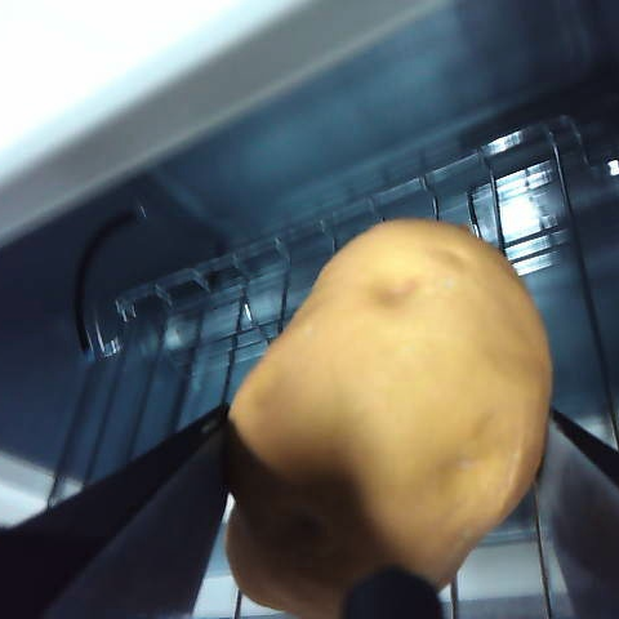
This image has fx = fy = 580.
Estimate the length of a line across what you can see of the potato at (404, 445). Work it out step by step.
True size ~ 5.4 cm
Edges: (268, 349), (505, 517)
Apparent size = sqrt((505 - 268)**2 + (517 - 349)**2) = 291 px
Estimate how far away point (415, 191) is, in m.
0.31
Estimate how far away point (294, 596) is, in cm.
10.4
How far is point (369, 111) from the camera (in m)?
0.29
